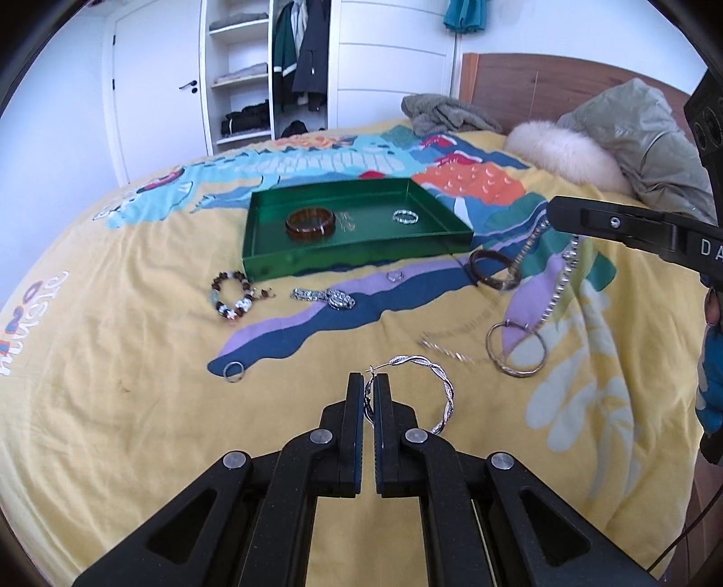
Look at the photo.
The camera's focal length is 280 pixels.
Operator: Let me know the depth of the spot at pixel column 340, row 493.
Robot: 66 millimetres
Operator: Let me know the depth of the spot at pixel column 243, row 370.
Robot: 230 millimetres
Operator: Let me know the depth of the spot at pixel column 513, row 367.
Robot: 237 millimetres
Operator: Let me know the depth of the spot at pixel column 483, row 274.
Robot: 329 millimetres
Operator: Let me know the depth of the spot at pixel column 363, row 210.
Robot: 449 millimetres
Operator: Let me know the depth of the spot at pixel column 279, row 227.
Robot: 400 millimetres
